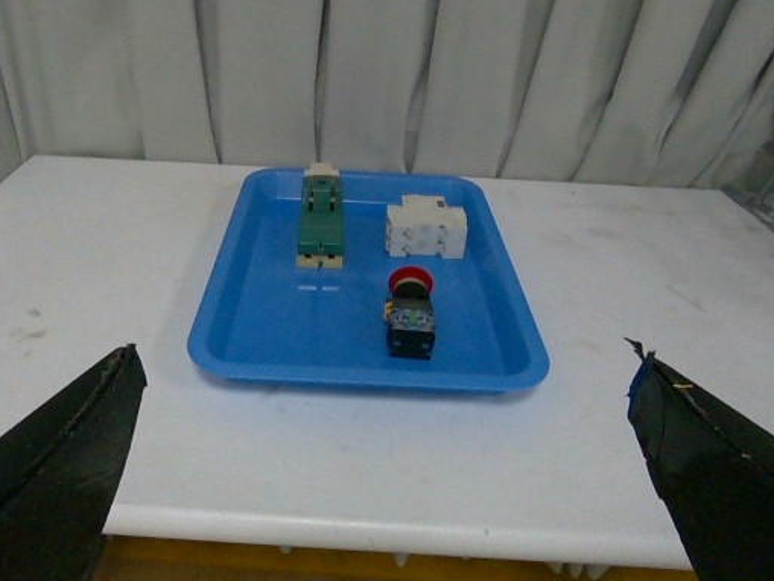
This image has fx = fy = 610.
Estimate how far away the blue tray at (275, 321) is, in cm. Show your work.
True size ≈ 25.5 cm
Edges: (212, 273), (519, 287)
Size in the image = √((519 − 212)² + (287 − 273)²) = 307 px
Distance from the camera = focal length × true size / size in the image = 610 × 25.5 / 307 = 50.7 cm
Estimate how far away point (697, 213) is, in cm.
69.9
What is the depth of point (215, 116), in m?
0.722
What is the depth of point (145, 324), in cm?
49.8
